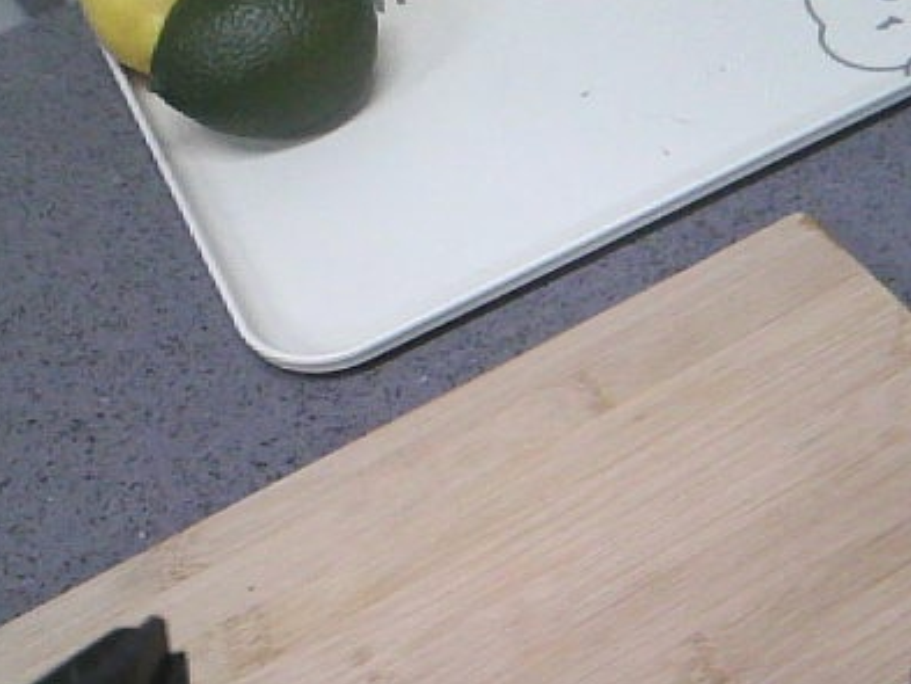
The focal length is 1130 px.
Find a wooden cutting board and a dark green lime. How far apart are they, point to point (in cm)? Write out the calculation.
Wooden cutting board: at (555, 659), depth ≈ 30.3 cm
Dark green lime: at (267, 49), depth ≈ 41.5 cm
Offset across the image ≈ 22.4 cm
Depth offset = 41.5 − 30.3 = 11.2 cm
Distance = √(offset across the image² + depth offset²) = √(22.4² + 11.2²) = 25.0 cm
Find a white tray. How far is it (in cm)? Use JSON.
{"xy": [580, 75], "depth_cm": 45.8}
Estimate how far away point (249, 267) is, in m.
0.421
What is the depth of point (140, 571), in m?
0.334
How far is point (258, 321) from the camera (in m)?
0.401
